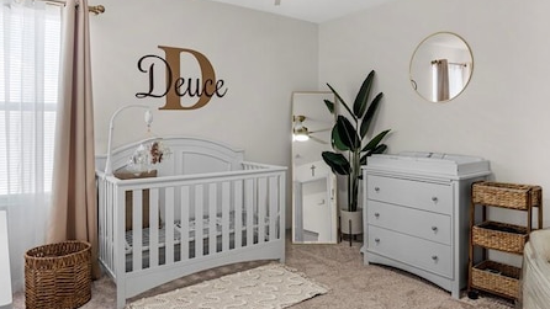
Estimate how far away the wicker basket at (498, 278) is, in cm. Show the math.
Endpoints: (469, 273), (519, 284)
True size ≈ 33.4 cm
Apparent size = √((519 - 469)² + (284 - 273)²) = 51 px
Focal length ≈ 400 px
Depth = focal length × true size / apparent size = 400 × 33.4 / 51 = 262.0 cm
